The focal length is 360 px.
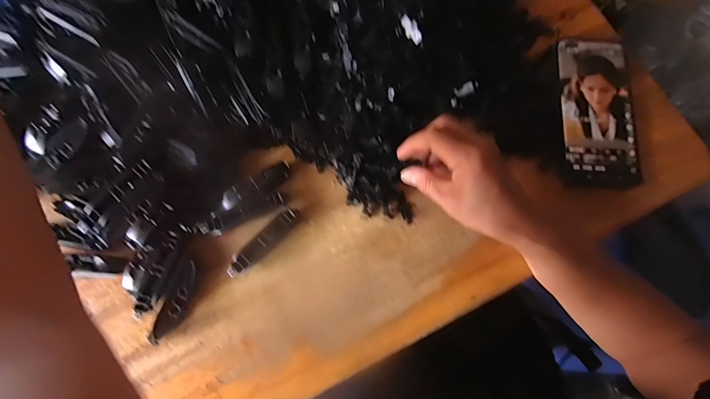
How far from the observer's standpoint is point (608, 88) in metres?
0.38

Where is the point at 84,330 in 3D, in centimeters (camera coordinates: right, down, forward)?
(-13.8, 6.7, 17.9)

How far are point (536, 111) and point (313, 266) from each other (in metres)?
0.27

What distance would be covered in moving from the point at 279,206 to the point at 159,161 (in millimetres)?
119

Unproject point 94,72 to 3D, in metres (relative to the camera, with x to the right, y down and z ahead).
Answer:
(-0.255, -0.124, 0.352)

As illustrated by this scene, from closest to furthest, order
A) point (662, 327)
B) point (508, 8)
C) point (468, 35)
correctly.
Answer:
point (662, 327), point (468, 35), point (508, 8)

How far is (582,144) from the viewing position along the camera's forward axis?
363 mm

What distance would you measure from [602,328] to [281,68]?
38.6 centimetres

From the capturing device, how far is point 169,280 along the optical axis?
31.4 cm

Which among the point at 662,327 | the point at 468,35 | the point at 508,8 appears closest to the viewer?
the point at 662,327

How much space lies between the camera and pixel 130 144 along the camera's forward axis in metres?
0.33

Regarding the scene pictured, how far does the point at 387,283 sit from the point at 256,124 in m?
0.20

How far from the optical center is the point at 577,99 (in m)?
0.37

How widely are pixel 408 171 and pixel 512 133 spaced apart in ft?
0.40

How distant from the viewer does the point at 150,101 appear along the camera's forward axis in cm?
35.6

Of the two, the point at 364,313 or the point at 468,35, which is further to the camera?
the point at 468,35

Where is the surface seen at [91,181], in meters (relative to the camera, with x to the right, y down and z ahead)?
(-0.243, -0.016, 0.328)

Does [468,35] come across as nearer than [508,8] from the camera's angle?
Yes

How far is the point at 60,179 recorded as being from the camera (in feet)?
1.06

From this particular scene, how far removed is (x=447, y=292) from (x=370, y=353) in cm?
9.0

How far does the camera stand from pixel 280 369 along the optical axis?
312 mm

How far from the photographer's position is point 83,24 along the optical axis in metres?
0.35
